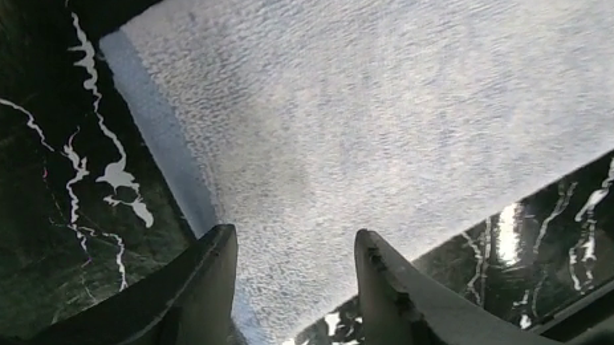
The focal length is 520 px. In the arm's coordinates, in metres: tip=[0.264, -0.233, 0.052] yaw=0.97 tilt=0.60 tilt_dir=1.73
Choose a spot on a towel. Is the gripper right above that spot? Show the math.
Towel: pixel (415, 63)
Spot straight below the gripper: (268, 212)
Offset right in the picture ~ 0.050 m
Offset up in the picture ~ 0.044 m
Picture right, in the arm's axes = (cos(yaw), sin(yaw)) = (cos(0.97), sin(0.97)) = (0.565, 0.825)
Picture up, in the arm's axes = (-sin(yaw), cos(yaw)) = (-0.825, 0.565)
Move = offset right * picture right + offset up * picture up = 0.050 * (0.565, 0.825) + 0.044 * (-0.825, 0.565) = (-0.008, 0.066) m
Target = tip + move = (0.264, -0.233) + (-0.008, 0.066) = (0.256, -0.167) m
Length of the move = sqrt((-0.008)**2 + 0.066**2) = 0.066 m
Lined up (within 0.02 m)? 0.066 >= 0.02, so no
